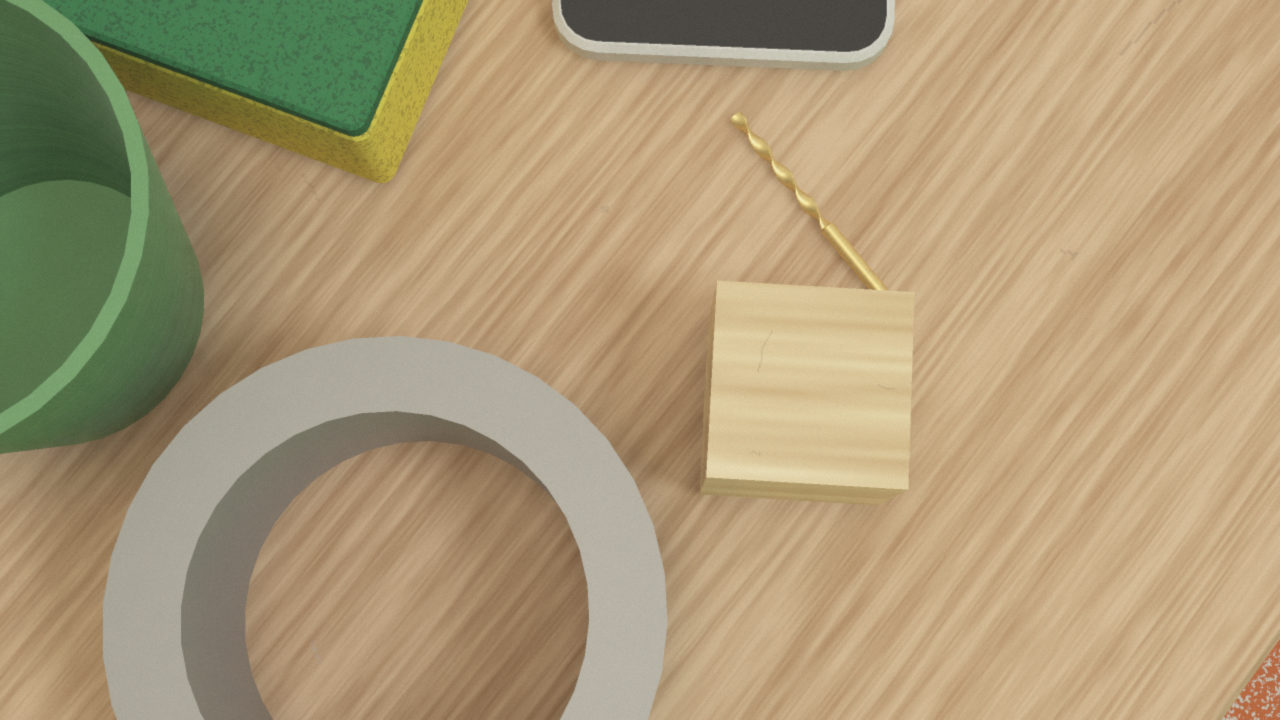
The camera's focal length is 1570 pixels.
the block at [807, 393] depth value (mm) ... 307
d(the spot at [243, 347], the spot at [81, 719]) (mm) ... 87
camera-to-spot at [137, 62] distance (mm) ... 326
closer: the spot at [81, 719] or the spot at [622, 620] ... spot at [622, 620]
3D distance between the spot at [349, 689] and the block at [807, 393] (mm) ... 118
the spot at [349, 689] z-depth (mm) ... 336
